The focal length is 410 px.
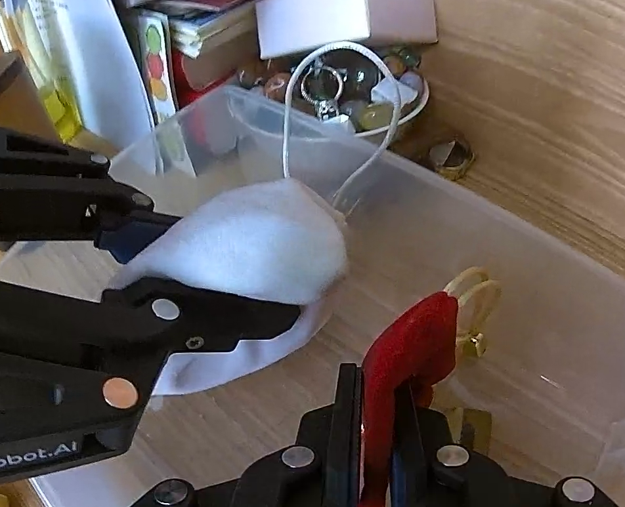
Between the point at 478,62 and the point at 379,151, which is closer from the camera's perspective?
the point at 379,151

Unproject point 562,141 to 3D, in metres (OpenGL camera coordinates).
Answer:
(0.142, 0.068, -0.196)

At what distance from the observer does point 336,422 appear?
88 mm

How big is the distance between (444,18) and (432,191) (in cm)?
13.6

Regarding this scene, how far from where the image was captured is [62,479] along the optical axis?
0.481 ft

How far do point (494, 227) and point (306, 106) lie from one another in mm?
117

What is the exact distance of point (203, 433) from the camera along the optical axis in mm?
160

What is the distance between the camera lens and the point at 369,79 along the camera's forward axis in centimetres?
20.1

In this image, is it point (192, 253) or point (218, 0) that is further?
point (218, 0)

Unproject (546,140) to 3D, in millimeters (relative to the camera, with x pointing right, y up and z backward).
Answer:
(135, 70, -204)

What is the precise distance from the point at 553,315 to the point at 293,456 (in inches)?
4.29

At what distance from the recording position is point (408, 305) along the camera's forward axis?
18.6cm

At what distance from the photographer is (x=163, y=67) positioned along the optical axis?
0.650 feet

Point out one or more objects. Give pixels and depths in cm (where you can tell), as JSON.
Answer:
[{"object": "red velvet pouch", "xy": [406, 348], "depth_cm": 9.3}, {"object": "gold cord", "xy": [474, 296]}]

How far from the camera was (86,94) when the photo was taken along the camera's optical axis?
28.3cm

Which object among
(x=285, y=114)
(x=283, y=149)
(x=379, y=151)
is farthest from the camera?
(x=283, y=149)

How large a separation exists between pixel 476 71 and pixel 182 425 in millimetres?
243

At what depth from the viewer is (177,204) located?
19.8cm
